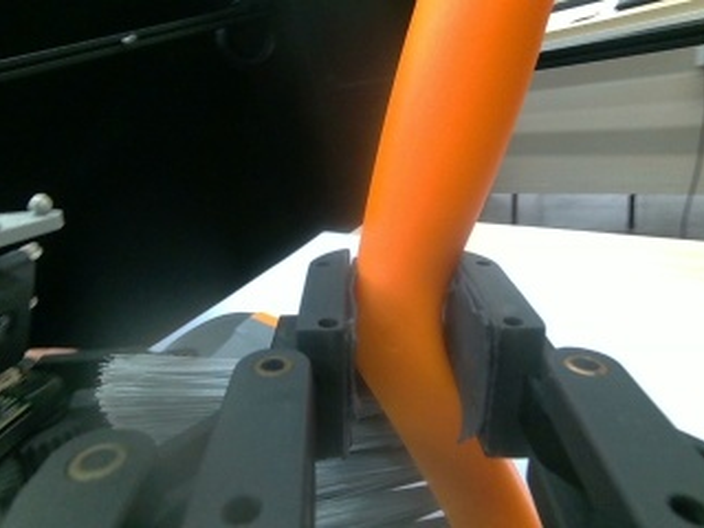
Which object, the spot at pixel (337, 69) or the brush at (419, 273), has more distance to the camera? Tell me briefly.
Answer:
Probably the spot at pixel (337, 69).
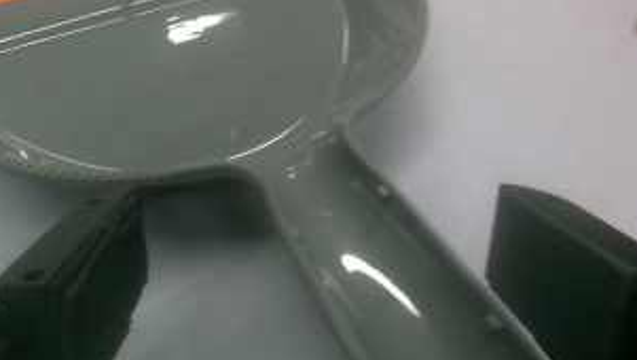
Which object, the dustpan at (144, 77) or the spot at pixel (208, 225), has more distance to the camera? Tell me briefly.
Answer:
Probably the dustpan at (144, 77).
